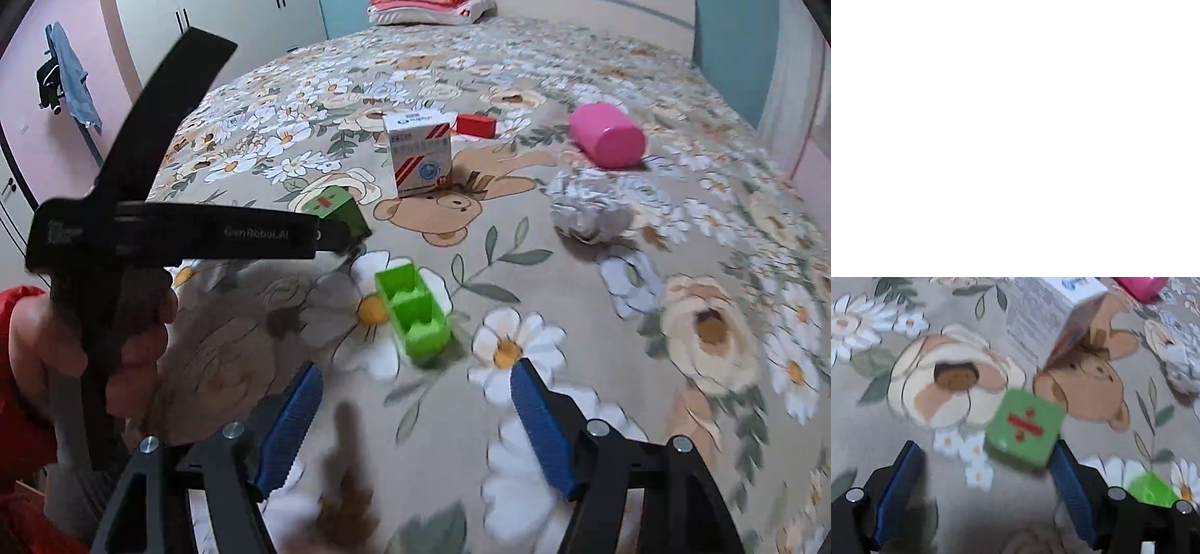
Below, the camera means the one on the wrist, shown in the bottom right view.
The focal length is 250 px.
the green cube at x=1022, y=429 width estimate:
3 cm.
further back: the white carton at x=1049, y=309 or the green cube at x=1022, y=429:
The white carton.
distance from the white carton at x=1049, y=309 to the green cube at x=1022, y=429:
7 cm.
